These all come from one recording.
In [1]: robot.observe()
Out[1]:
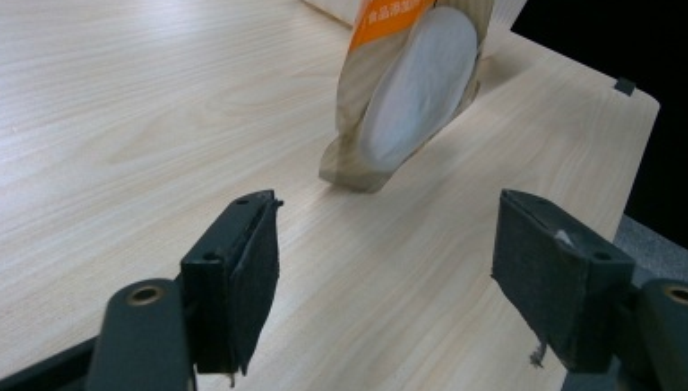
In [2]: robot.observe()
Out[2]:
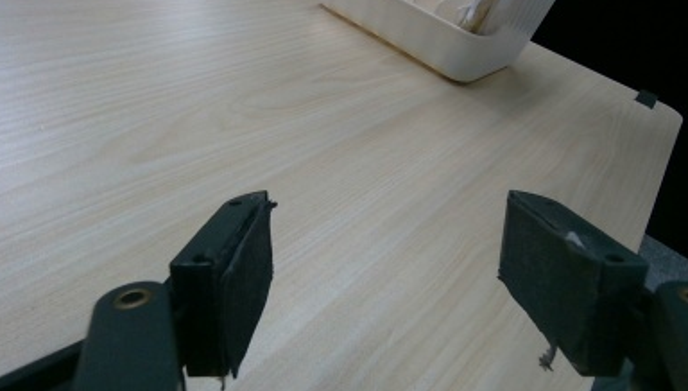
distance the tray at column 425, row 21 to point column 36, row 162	0.310 m.
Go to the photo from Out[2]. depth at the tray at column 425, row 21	0.351 m.
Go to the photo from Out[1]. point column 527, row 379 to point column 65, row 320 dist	0.195 m.
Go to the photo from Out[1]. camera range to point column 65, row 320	0.155 m.
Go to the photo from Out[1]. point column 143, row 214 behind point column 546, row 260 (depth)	0.120 m.
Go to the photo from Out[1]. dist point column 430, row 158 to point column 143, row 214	0.184 m.
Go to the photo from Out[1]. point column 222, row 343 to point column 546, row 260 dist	0.065 m.
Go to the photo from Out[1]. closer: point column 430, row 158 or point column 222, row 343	Point column 222, row 343.
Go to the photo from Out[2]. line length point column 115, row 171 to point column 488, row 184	0.230 m.
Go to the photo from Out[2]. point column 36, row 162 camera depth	0.205 m.
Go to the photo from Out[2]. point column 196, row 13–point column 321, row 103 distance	0.175 m.
